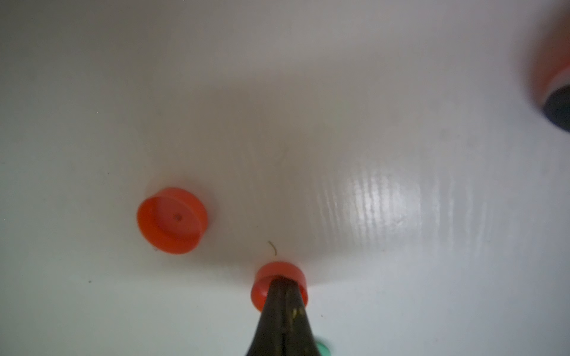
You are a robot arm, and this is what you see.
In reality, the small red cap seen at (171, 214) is 27 mm wide.
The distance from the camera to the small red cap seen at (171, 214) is 84 mm.
